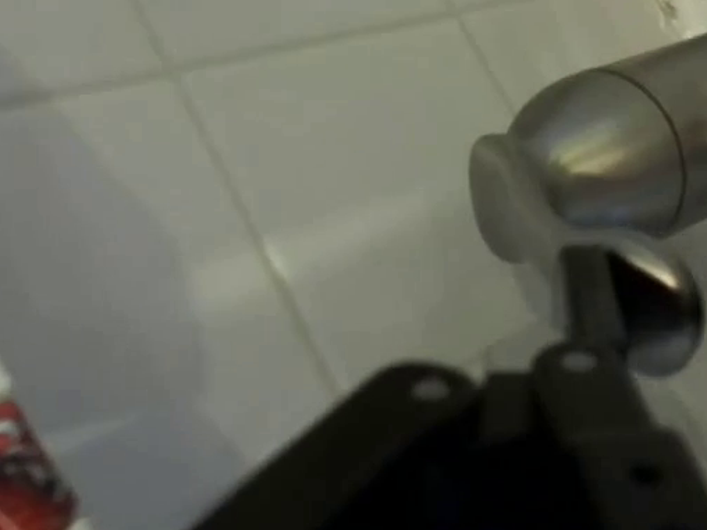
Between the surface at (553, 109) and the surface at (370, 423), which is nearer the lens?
surface at (370, 423)

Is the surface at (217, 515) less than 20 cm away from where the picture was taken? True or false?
true

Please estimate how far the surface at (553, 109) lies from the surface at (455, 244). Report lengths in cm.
7.0

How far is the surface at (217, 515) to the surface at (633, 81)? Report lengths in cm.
18.8

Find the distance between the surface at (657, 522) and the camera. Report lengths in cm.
8.9

